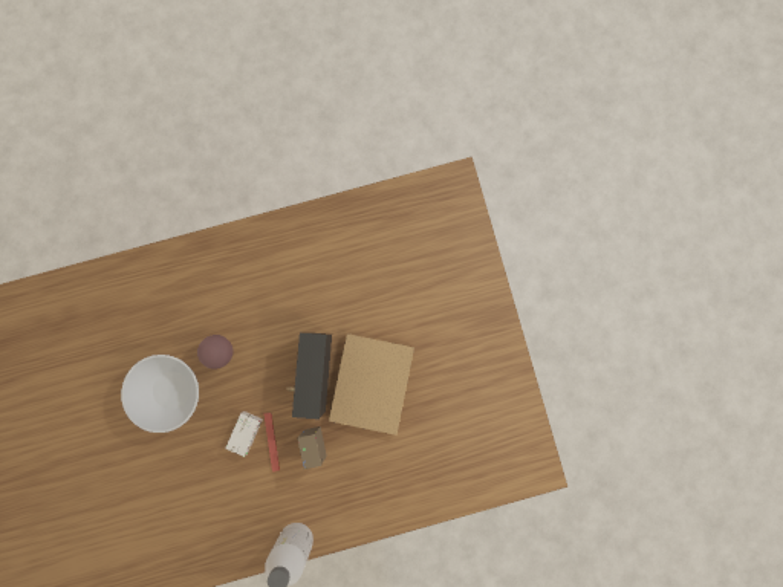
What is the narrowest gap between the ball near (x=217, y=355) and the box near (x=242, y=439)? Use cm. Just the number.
8.2
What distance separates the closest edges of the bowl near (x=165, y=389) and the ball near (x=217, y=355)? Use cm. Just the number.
1.8
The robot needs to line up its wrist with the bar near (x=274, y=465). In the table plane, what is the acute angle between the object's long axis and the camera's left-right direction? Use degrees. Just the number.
81
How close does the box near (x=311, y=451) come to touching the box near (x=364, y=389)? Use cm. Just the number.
2.0
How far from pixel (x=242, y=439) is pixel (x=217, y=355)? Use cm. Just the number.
14.8
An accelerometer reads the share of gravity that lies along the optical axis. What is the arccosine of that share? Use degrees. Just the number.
4
